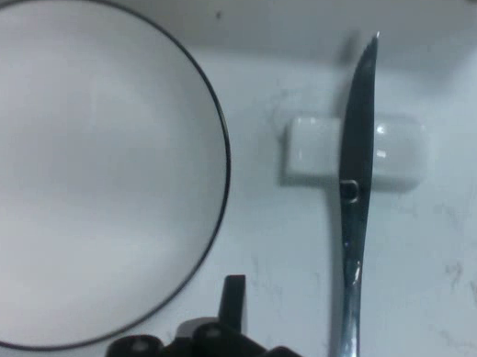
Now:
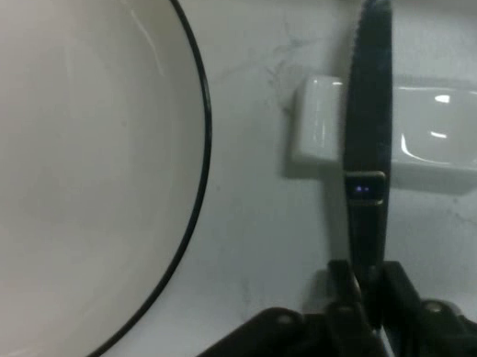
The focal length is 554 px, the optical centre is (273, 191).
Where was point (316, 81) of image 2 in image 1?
[300, 119]
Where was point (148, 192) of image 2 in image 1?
[187, 200]
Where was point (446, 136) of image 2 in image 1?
[385, 154]
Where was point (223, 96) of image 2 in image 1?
[236, 131]
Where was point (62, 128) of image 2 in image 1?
[126, 158]
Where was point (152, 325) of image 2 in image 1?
[193, 291]
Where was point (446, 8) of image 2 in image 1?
[388, 65]
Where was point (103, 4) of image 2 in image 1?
[152, 72]
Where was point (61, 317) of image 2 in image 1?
[132, 287]
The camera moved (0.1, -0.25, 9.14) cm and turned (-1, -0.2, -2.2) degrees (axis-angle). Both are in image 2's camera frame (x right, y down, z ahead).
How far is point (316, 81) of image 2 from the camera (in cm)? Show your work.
Same point in image 1: (300, 119)
Lens distortion: small
Without the rotation = (300, 119) rotated by (1, 0.2, 2.2) degrees = (305, 110)
Shift in y = 110 − 81 = 29 px
Pixels from centre = 110 − 191 = -81 px
Depth = (focal length × move down − pixels from centre × move ahead) ÷ shift = (554 × (-0.25) − (-81) × 9.14) ÷ 29 = (-138.5 − (-740.34)) ÷ 29 = 601.84 ÷ 29 = 20.8 cm
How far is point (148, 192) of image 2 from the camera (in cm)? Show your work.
Same point in image 1: (187, 200)
Lens distortion: small
Without the rotation = (187, 200) rotated by (1, 0.2, 2.2) degrees = (189, 187)
Shift in x = 189 − 148 = 41 px
Pixels from centre = 189 − 273 = -84 px
Depth = (focal length × move right − pixels from centre × move ahead) ÷ shift = (554 × 0.1 − (-84) × 9.14) ÷ 41 = (55.4 − (-767.76)) ÷ 41 = 823.16 ÷ 41 = 20.1 cm
